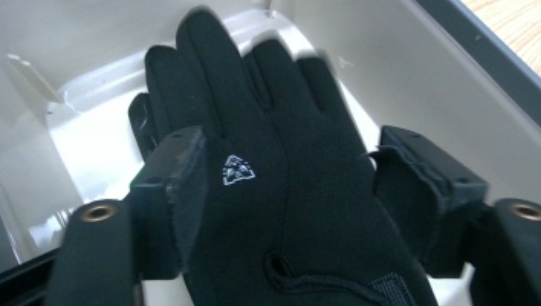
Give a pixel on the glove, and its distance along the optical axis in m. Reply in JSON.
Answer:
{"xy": [289, 225], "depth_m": 0.162}

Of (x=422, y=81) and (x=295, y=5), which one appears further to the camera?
(x=295, y=5)

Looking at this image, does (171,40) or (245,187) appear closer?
(245,187)

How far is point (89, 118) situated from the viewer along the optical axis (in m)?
0.194

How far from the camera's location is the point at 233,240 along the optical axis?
15.8 centimetres

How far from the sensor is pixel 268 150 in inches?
6.99

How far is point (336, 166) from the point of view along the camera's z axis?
6.89 inches

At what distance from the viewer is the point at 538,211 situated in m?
0.069

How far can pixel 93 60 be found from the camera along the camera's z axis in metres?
0.196

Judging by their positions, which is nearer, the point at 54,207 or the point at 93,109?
the point at 54,207

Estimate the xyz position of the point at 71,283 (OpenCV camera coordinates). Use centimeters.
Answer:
(-3.3, 2.1, 5.3)

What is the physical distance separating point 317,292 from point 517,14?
1.016ft

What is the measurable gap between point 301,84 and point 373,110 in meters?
0.060

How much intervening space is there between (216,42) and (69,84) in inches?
3.60

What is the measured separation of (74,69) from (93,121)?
3.2 cm

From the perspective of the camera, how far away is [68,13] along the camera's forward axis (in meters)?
0.167

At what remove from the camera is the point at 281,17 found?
247 mm

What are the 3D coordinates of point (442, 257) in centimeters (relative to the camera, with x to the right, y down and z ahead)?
(4.1, 2.5, 7.8)
